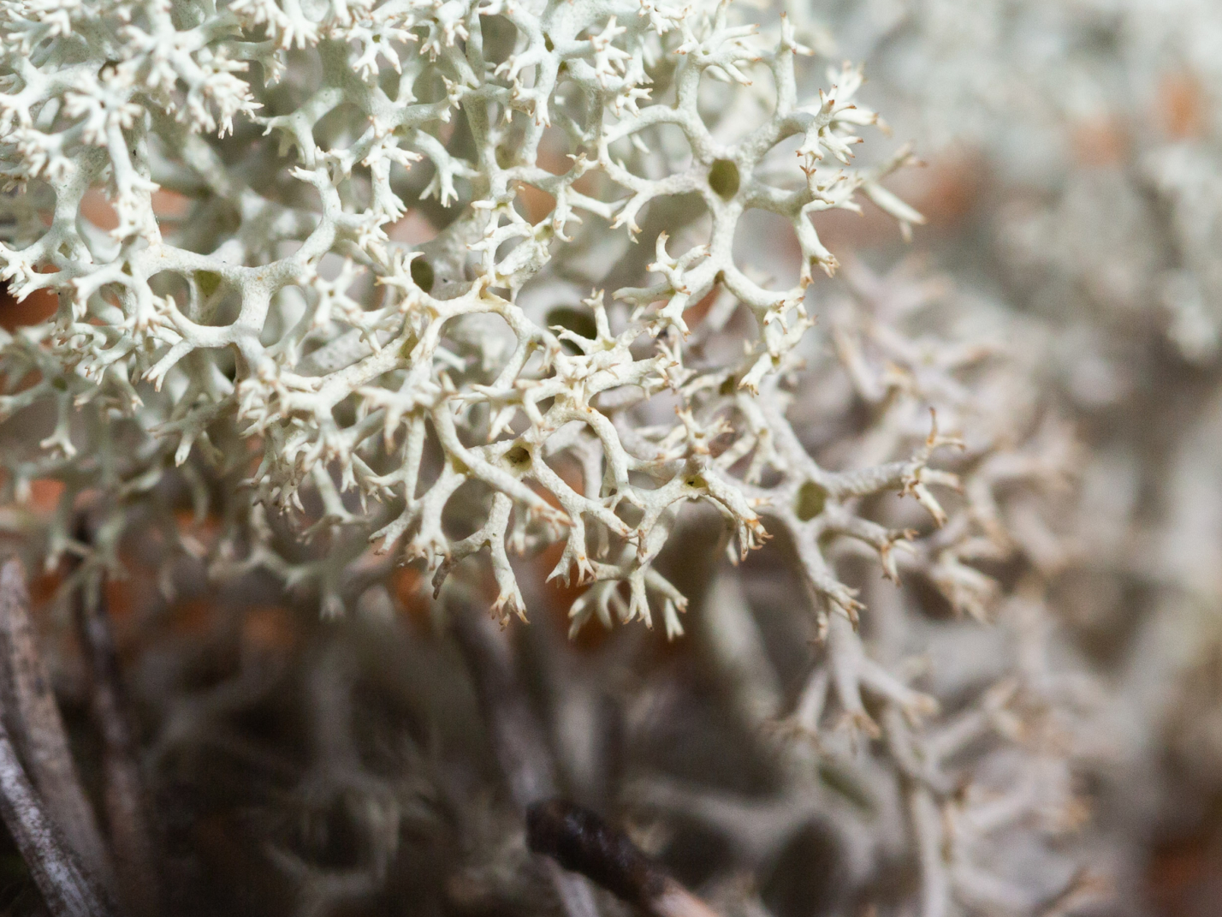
Prompt: depth of the thin brown branch seen at column 41, row 725
A rough figure will do.
Response: I'd estimate 0.10 metres.

